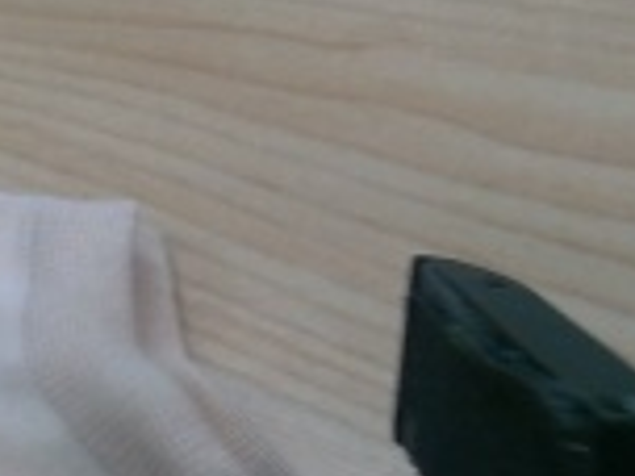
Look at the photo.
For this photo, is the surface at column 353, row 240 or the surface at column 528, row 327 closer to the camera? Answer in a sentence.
I'd say the surface at column 528, row 327.

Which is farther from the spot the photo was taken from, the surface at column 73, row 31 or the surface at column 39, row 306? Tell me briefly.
The surface at column 73, row 31, I'd say.

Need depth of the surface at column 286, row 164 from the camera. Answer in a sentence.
It's 0.185 m away.

